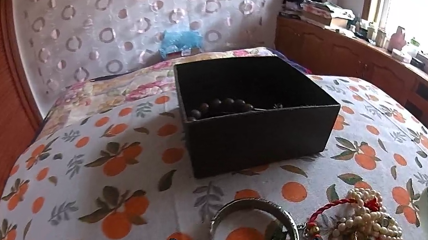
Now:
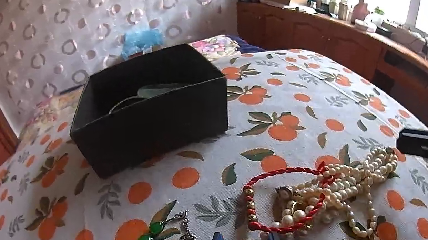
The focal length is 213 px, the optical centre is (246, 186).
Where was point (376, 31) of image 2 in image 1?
[411, 62]
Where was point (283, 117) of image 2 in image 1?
[363, 146]
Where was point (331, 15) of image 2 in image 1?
[369, 41]
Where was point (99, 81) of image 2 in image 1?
[185, 73]
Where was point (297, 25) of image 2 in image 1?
[335, 47]
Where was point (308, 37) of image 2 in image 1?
[346, 61]
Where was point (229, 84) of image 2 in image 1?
hidden
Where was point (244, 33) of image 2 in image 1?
[281, 48]
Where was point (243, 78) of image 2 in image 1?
hidden
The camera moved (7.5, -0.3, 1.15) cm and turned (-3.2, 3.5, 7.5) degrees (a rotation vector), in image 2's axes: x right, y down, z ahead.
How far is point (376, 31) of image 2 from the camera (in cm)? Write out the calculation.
Match in image 1: (411, 62)
Lens distortion: too large to triangulate
Depth ~ 92.5 cm
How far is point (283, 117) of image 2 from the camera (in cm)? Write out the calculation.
Match in image 1: (363, 146)
Lens distortion: too large to triangulate
Depth ~ 20.9 cm
